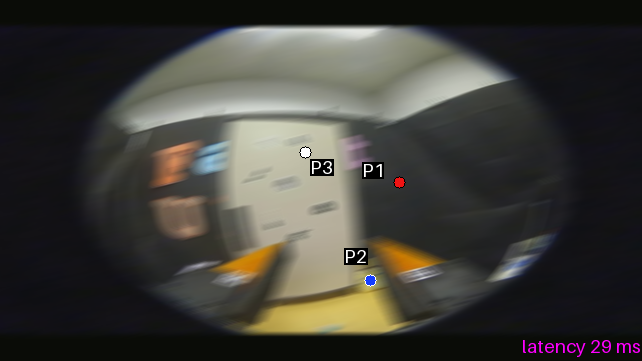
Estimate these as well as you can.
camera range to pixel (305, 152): 46.3 centimetres
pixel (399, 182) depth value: 119.2 centimetres
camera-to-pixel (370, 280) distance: 47.4 centimetres
